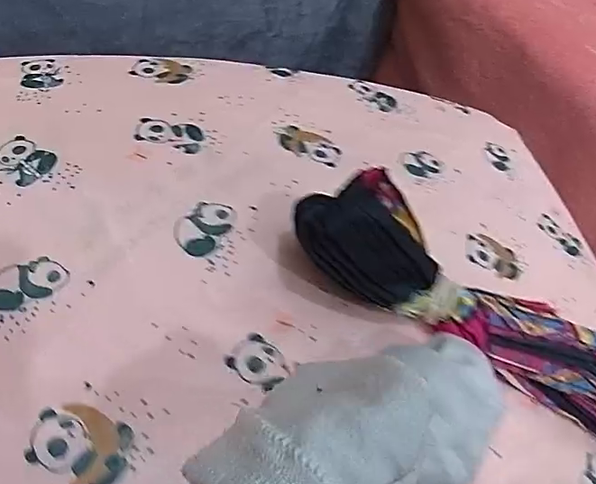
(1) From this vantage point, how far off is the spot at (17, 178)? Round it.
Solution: 23 centimeters
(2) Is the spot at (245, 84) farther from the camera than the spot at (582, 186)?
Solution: no
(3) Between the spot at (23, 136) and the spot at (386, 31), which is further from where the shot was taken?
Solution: the spot at (386, 31)
